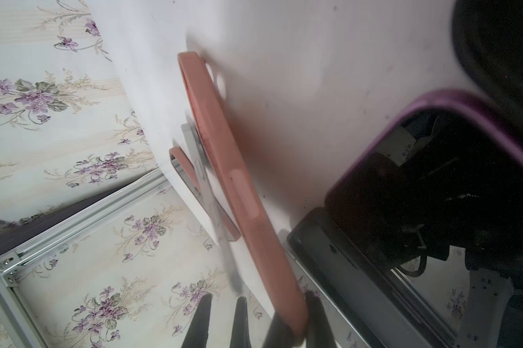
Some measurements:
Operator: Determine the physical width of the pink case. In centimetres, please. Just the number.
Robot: 1.2
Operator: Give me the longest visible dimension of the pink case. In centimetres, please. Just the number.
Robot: 13.5
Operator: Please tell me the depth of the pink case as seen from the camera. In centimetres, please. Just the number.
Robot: 9.9
